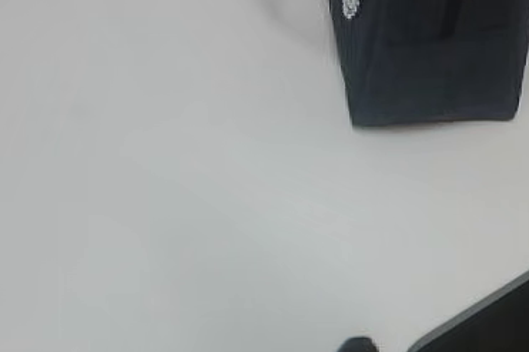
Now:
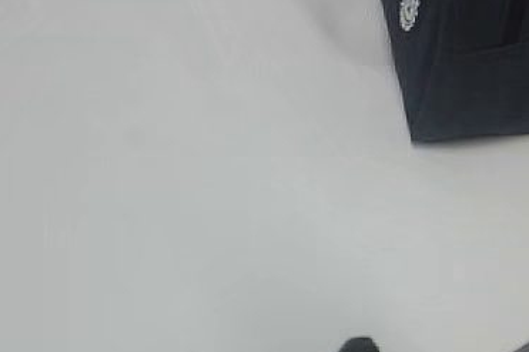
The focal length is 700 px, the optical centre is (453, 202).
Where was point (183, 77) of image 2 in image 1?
[126, 52]
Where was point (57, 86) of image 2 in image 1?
out of view
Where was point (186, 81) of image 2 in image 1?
[129, 57]
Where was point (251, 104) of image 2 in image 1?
[195, 82]
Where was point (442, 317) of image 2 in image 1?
[377, 291]
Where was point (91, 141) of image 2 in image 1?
[34, 114]
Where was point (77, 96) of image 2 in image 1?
[19, 67]
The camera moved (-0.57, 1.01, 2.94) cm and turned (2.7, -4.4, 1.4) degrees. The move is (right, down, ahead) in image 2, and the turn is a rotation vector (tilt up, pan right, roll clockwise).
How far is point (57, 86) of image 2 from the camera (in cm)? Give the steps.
Match in image 1: out of view, so can't triangulate
Estimated depth ≈ 47.3 cm
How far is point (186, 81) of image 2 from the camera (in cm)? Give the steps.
Match in image 1: (129, 57)
Lens distortion: small
Corrected for the turn = (129, 57) rotated by (-2.7, 4.4, -1.4) degrees = (192, 102)
Parallax in y = 102 - 81 = 21 px
Pixels from centre = 102 - 202 = -100 px
Depth = (focal length · move down - pixels from centre · move ahead) / parallax = (700 · 1.01 - (-100) · 2.94) / 21 = (707 - (-294)) / 21 = 1001 / 21 = 47.7 cm
